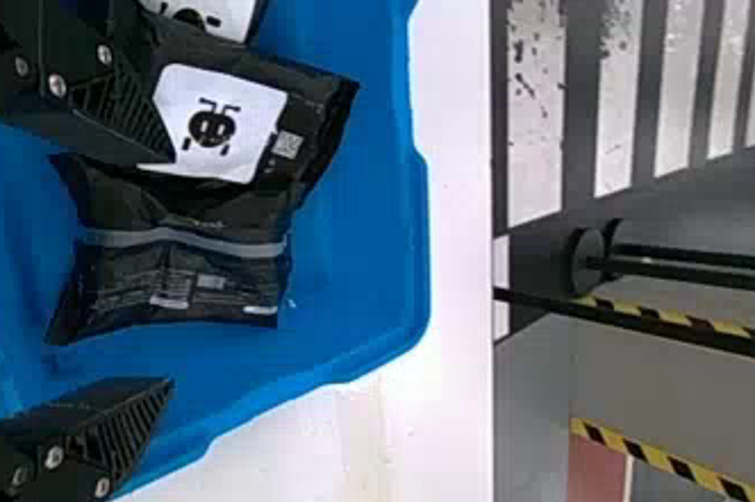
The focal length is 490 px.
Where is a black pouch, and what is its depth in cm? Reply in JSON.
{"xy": [183, 246], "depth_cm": 24.2}
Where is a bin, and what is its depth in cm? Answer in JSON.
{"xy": [5, 228], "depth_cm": 22.3}
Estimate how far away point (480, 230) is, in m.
0.47
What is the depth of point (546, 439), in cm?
237.5
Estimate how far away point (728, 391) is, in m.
1.94
